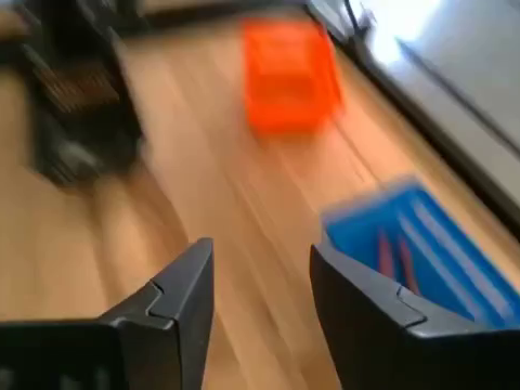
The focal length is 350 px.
> Determine if the orange basket at (286, 90) sits right or left of the blue basket at (462, 283) in the picture. Answer in JSON.
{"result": "left"}
> To reach where the blue basket at (462, 283) sits, must the orange basket at (286, 90) move closer to the camera or farther from the camera? Answer in JSON.
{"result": "closer"}
> Which way does the orange basket at (286, 90) have to go in the picture to reach the blue basket at (462, 283)? Up or down? Answer in JSON.
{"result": "down"}
